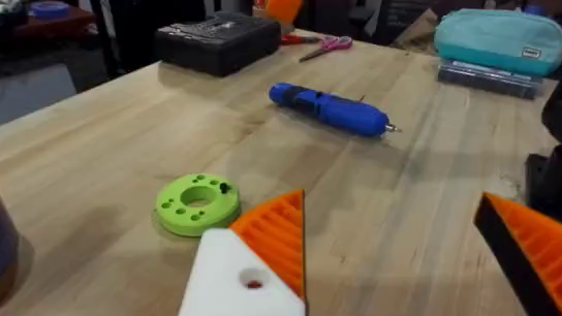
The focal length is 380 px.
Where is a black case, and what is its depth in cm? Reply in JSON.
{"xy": [215, 45], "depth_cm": 69.6}
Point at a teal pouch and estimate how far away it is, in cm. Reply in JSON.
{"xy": [510, 40], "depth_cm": 71.1}
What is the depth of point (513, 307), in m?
0.342
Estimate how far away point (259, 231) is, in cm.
15.9
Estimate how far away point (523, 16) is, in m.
0.710
